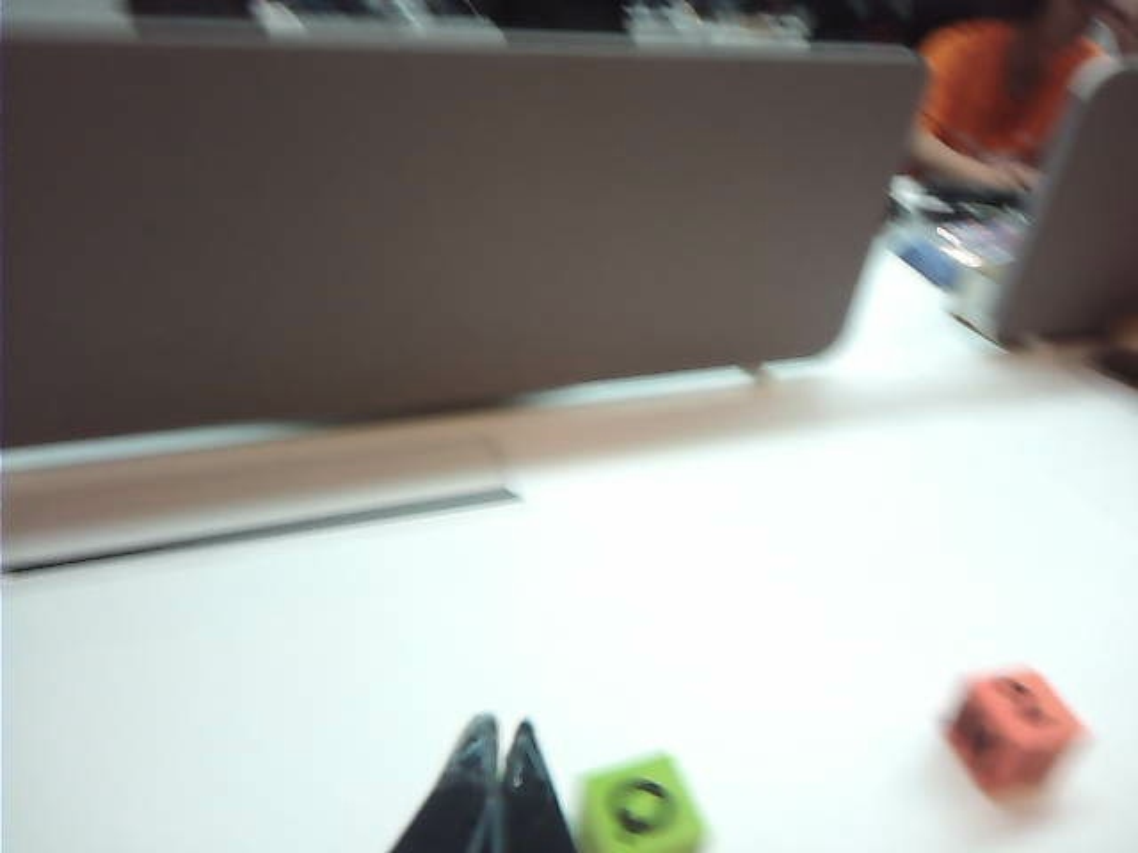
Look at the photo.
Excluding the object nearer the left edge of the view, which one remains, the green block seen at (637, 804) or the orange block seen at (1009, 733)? the orange block
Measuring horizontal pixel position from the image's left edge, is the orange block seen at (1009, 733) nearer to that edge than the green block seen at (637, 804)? no
